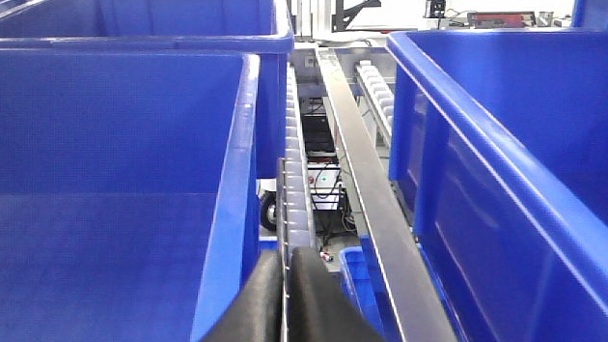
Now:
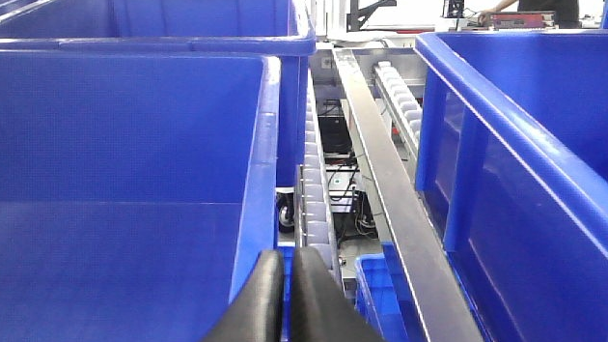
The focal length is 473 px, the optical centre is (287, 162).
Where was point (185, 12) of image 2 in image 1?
[172, 12]
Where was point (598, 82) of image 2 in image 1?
[558, 78]
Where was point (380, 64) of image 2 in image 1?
[361, 62]
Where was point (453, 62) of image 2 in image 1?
[418, 59]
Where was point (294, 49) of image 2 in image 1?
[273, 47]
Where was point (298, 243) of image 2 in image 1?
[279, 231]
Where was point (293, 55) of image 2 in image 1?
[273, 53]
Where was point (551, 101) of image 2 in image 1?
[515, 96]
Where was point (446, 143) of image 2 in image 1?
[416, 135]
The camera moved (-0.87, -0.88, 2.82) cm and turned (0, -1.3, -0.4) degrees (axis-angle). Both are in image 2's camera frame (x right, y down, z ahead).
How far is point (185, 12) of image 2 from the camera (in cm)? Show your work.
Same point in image 1: (172, 12)
Lens distortion: small
Corrected for the turn = (172, 12) rotated by (0, 1.3, 0.4) degrees = (184, 12)
Shift in x = 184 - 185 = -1 px, too small to triangulate
Depth by eye ≈ 86.9 cm
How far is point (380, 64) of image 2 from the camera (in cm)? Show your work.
Same point in image 1: (361, 62)
Lens distortion: small
Corrected for the turn = (361, 62) rotated by (0, 1.3, 0.4) degrees = (373, 62)
Shift in x = 373 - 380 = -7 px, too small to triangulate
Depth by eye ≈ 95.7 cm
